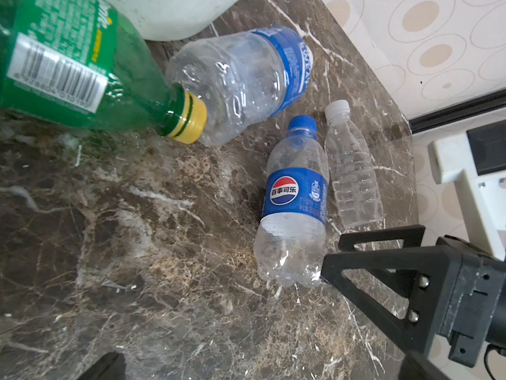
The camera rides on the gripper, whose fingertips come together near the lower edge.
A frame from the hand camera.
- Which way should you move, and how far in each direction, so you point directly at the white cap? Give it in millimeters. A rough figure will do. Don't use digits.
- one hundred eight millimetres to the right, forty-four millimetres up
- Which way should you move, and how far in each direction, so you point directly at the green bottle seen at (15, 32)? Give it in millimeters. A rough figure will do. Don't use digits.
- eighty-seven millimetres to the left, ninety-eight millimetres up
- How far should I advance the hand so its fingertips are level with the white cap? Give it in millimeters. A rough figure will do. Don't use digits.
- three hundred eighteen millimetres
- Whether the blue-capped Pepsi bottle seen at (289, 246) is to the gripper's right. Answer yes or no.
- yes
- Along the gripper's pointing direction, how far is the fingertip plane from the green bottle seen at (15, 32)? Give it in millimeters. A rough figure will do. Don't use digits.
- fifty-six millimetres
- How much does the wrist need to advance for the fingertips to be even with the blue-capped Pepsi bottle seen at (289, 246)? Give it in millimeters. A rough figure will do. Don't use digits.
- one hundred nineteen millimetres
